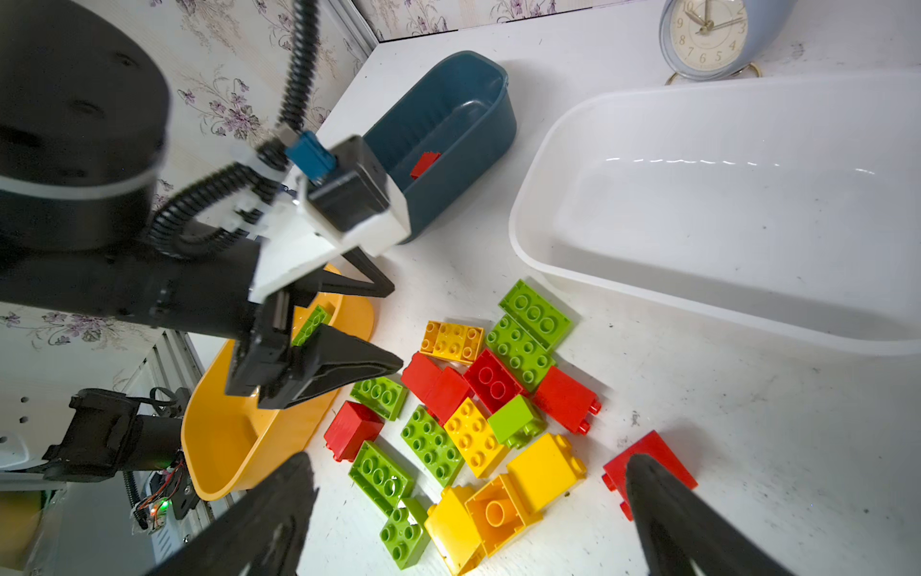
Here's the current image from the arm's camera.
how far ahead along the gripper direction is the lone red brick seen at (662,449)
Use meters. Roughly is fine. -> 0.07 meters.
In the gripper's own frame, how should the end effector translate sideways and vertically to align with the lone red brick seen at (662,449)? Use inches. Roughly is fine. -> Right 5 inches / down 3 inches.
